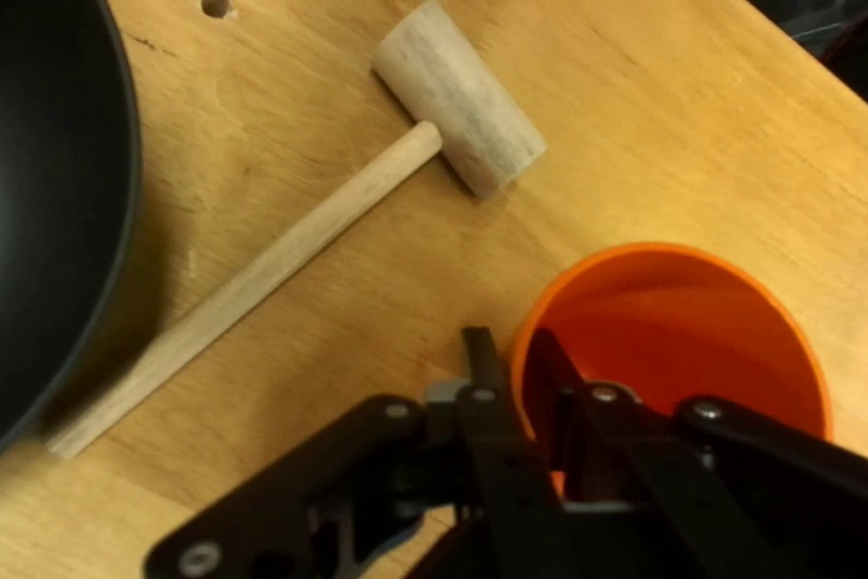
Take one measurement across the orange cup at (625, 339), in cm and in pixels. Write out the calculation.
Actual span ~ 7.8 cm
Opposite edges: (517, 339), (807, 341)
Span in pixels = sqrt((807 - 517)**2 + (341 - 339)**2) = 290 px
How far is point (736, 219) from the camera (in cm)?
26.5
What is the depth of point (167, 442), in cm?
18.5
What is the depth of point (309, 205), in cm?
20.6
